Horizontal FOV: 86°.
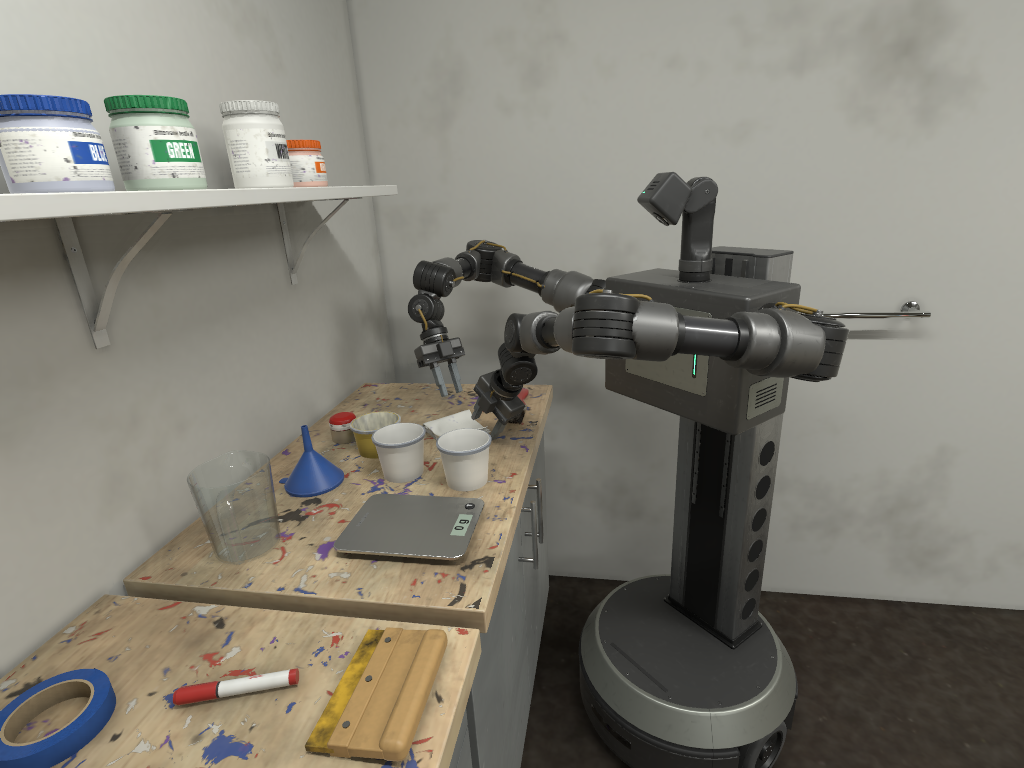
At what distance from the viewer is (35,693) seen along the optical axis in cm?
62.8

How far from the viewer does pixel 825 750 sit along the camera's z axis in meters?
1.417

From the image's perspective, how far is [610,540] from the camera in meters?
2.006

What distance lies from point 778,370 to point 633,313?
27.0 centimetres

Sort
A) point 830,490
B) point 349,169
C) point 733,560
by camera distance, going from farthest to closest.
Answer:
point 830,490 → point 349,169 → point 733,560

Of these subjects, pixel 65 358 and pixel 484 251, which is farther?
pixel 484 251

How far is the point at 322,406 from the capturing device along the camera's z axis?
1.443 meters

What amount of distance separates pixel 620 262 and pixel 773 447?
2.295ft

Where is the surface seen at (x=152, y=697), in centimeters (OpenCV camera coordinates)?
(-42.4, 36.9, 64.5)

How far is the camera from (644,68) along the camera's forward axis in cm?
147.7

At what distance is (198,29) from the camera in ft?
3.277

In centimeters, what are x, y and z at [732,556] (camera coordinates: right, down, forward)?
(54.8, 42.9, 136.1)

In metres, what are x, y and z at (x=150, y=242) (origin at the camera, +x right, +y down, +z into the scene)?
(-0.595, -0.233, 0.900)

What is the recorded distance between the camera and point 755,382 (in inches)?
40.62

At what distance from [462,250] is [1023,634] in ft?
7.053

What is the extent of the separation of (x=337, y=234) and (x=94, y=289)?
77.0 cm

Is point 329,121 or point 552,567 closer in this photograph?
point 329,121

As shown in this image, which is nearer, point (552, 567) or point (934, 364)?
point (934, 364)

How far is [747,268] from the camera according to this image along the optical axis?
3.770 feet

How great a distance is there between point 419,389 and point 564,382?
19.71 inches

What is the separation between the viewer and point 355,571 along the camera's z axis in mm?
841

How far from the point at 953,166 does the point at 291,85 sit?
5.533ft

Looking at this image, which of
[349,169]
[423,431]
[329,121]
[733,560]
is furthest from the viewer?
[349,169]
